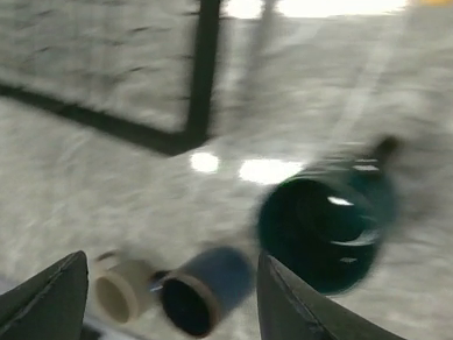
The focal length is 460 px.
<question>Seen by the camera, which item is not farther left, the teal mug seen at (325, 221) or the navy mug seen at (214, 269)?</question>
<answer>The teal mug</answer>
<question>In a left-right mirrored copy of the photo, which side of the teal mug seen at (325, 221) is the navy mug seen at (214, 269) on, right or left?</question>
<answer>Right</answer>
